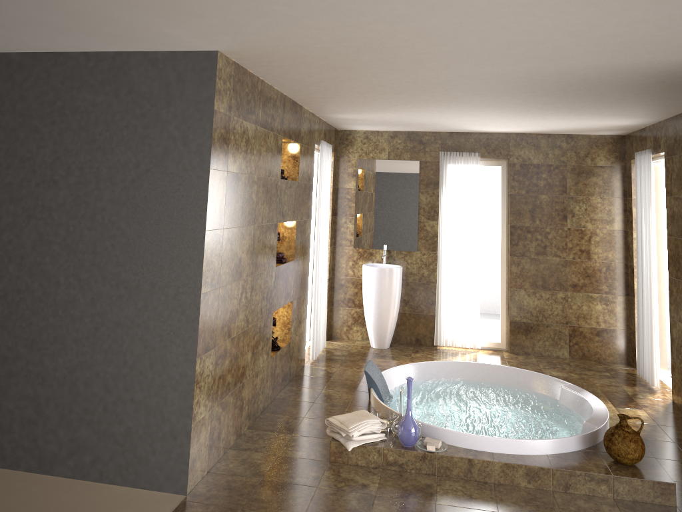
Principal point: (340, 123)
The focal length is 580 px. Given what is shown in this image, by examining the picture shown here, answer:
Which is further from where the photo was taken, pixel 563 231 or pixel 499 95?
pixel 563 231

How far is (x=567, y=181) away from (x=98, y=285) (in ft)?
16.9

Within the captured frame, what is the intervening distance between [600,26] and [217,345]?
9.22ft

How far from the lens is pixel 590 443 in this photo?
3725mm

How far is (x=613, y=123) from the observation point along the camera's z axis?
5.74 meters

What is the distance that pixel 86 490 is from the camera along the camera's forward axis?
3.17 m

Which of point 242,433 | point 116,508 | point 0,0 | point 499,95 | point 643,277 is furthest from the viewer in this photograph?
point 643,277

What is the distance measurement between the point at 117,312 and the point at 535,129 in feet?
15.4

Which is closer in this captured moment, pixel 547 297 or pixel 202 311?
pixel 202 311

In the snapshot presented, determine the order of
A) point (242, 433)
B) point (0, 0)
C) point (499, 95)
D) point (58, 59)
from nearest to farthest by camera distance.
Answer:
point (0, 0)
point (58, 59)
point (242, 433)
point (499, 95)

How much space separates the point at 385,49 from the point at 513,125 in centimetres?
328

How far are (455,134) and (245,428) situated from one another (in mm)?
4061

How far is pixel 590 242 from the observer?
6.48m

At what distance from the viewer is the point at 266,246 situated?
4.44 meters

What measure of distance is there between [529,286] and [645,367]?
53.3 inches

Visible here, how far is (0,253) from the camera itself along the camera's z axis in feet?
11.7

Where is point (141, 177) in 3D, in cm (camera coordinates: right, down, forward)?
(-120, 33, 346)

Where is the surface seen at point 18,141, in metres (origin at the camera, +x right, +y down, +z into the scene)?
(-2.04, 0.11, 3.64)

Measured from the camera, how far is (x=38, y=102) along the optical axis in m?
3.65

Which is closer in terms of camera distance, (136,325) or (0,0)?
(0,0)

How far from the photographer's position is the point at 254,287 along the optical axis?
4180mm

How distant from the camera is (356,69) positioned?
382cm

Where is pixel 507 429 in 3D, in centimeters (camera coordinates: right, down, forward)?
(118, 216, 407)
